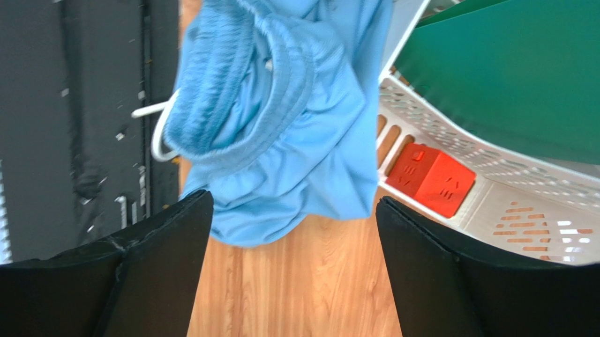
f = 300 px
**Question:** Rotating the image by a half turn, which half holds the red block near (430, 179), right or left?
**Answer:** left

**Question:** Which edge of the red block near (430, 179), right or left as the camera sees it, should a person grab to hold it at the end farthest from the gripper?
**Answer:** right

